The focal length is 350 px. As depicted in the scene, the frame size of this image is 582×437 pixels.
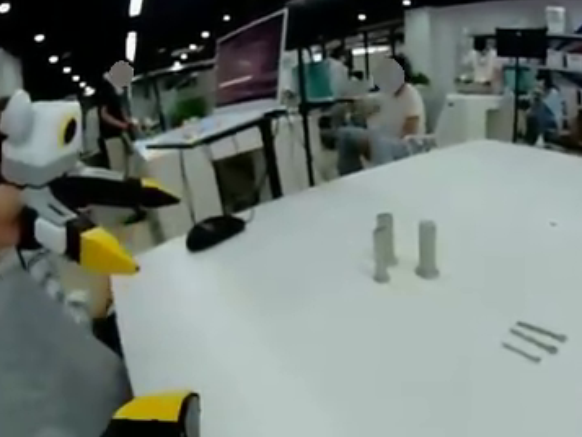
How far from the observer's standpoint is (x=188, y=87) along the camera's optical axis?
5.122 meters

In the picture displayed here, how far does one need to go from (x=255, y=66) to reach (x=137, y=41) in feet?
16.862

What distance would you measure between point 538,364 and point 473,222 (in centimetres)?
30.1

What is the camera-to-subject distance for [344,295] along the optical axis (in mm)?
371

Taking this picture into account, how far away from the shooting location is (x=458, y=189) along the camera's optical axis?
2.039 feet

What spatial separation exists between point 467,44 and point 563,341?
567.9 cm

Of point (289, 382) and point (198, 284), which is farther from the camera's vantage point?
point (198, 284)

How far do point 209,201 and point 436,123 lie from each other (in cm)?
167.3

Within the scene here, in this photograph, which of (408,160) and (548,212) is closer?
(548,212)

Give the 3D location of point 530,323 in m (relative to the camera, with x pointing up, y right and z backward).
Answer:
(-0.100, 0.223, -0.258)

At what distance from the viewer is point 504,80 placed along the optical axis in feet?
11.244

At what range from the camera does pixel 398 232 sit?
490mm

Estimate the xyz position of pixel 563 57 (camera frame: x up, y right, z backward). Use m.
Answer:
(2.577, 3.797, -3.551)

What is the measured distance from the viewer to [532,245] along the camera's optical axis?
1.255 feet

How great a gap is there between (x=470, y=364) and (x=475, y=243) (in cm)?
22.9

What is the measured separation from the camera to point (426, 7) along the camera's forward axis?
4.849 m

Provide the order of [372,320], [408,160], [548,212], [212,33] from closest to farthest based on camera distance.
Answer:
1. [372,320]
2. [548,212]
3. [408,160]
4. [212,33]

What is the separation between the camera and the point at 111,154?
10.801ft

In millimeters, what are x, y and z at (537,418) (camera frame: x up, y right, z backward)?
(-144, 167, -169)

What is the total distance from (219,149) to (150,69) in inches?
153.79

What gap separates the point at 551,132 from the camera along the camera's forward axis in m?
3.307

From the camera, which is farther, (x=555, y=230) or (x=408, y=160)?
(x=408, y=160)

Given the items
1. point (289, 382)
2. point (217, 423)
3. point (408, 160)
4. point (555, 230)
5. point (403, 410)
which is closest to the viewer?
point (403, 410)
